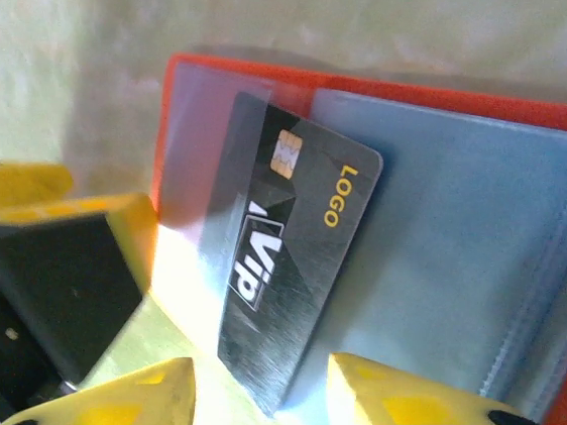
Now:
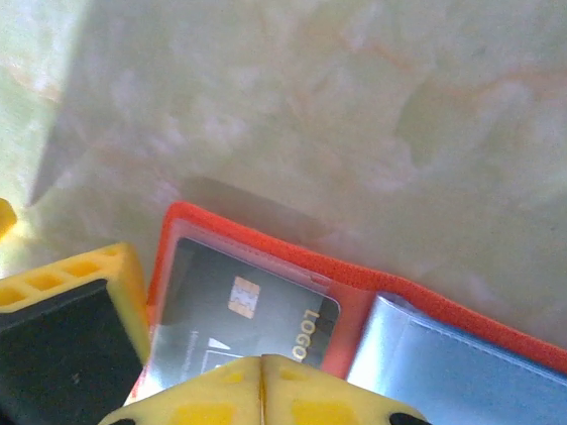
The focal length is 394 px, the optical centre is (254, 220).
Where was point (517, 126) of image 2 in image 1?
out of view
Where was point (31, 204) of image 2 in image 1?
[57, 142]
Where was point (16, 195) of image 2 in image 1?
[49, 140]
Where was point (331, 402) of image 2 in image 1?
on the gripper
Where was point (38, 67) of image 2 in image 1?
[53, 33]
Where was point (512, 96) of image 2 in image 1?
out of view
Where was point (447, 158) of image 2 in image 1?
out of view
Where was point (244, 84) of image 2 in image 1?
out of view
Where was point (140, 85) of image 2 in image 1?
[106, 9]
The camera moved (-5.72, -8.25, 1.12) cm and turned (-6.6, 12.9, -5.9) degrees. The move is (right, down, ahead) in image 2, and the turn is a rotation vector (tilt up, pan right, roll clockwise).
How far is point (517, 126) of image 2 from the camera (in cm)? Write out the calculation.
In image 1: out of view, so can't triangulate
Depth by eye ≈ 9.0 cm
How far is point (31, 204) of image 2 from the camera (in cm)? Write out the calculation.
In image 1: (57, 142)
Lens distortion: small
Corrected for the turn = (57, 142) rotated by (6.6, -12.9, 5.9) degrees = (-67, 47)
Parallax in y = 47 - 204 = -157 px
Pixels from centre = 47 - 220 = -173 px
Depth = (focal length · move down - pixels from centre · move ahead) / parallax = (394 · (-8.25) - (-173) · 1.12) / (-157) = (-3250.5 - (-193.76)) / (-157) = -3056.74 / (-157) = 19.5 cm
